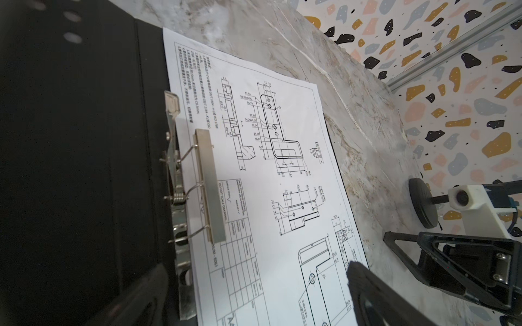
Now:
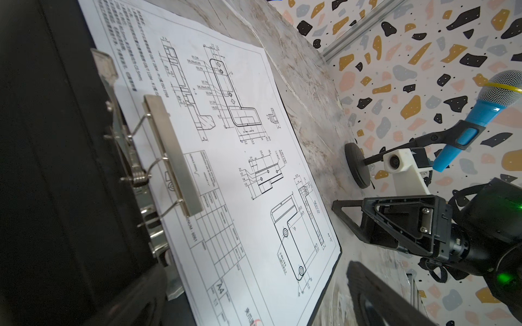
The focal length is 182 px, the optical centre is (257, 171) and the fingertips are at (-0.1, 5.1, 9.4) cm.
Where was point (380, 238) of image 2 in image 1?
[444, 282]
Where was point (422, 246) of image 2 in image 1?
[494, 295]
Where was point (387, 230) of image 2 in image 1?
[450, 271]
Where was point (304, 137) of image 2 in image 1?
[368, 172]
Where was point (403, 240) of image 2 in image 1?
[469, 285]
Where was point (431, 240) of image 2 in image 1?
[508, 292]
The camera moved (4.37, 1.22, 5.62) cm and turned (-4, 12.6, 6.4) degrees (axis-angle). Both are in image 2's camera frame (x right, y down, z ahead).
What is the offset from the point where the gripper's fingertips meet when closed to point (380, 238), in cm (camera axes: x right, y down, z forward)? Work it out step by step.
Match in image 1: (444, 282)
Lens distortion: small
With the camera's turn undone = (444, 282) rotated by (4, -12.6, -6.4) degrees = (380, 233)
Disparity in y = 233 - 238 = -5 px, too small to triangulate
Depth: about 27.5 cm
Right of the camera: about 18.7 cm
Down from the camera: about 9.4 cm
Offset = (right, down, depth) - fingertips = (18.7, 9.4, 27.5) - (-0.1, 5.1, 9.4) = (18.8, 4.3, 18.1) cm
Would closing now pinch that exact spot? no
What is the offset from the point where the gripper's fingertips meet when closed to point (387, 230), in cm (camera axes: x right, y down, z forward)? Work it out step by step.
Match in image 1: (450, 271)
Lens distortion: small
With the camera's turn undone = (450, 271) rotated by (4, -12.6, -6.4) degrees = (383, 224)
Disparity in y = 224 - 230 = -6 px, too small to triangulate
Depth: about 21.6 cm
Right of the camera: about 15.5 cm
Down from the camera: about 6.5 cm
Offset = (right, down, depth) - fingertips = (15.5, 6.5, 21.6) - (-0.1, 5.1, 9.4) = (15.6, 1.4, 12.2) cm
Would closing now pinch that exact spot? no
